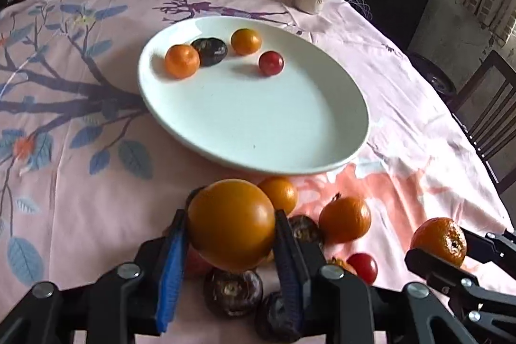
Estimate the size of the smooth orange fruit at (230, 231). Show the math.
Real span ≈ 3.6 cm
Opposite edges: (230, 178), (230, 271)
Apparent span = 271 − 178 = 93 px
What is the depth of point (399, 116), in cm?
36.5
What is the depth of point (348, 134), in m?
0.29
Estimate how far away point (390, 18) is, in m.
1.28
